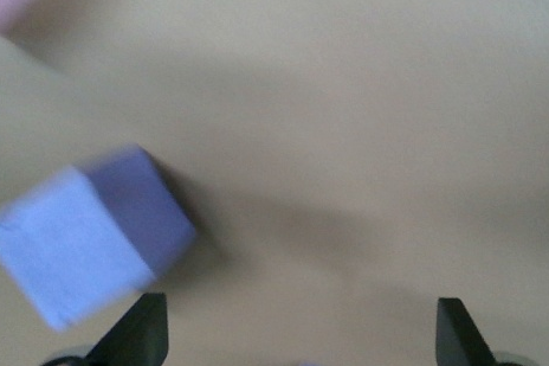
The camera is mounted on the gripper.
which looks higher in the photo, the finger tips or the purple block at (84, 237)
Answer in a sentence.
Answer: The purple block at (84, 237) is higher in the photo.
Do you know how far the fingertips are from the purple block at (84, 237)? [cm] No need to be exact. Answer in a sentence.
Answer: The Euclidean distance from the gripper fingertips to the purple block at (84, 237) is 11 cm.
